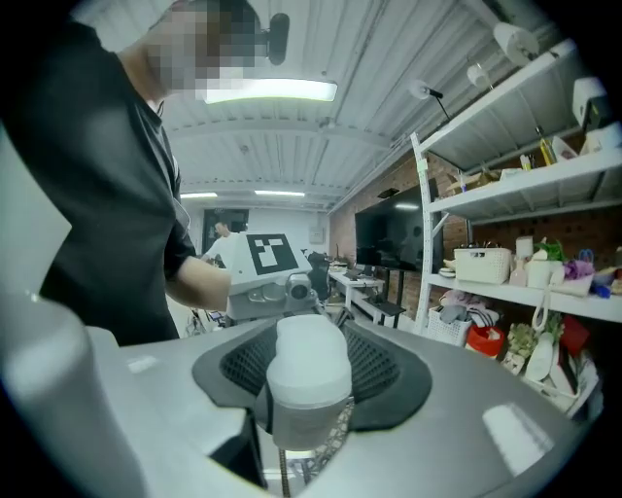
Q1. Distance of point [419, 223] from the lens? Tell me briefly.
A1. Around 1.0 meters.

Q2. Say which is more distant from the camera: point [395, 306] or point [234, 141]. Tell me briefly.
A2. Point [234, 141] lies farther out.

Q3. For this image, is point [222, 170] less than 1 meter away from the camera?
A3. no

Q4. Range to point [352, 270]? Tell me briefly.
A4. It's roughly 2.3 meters from the lens.

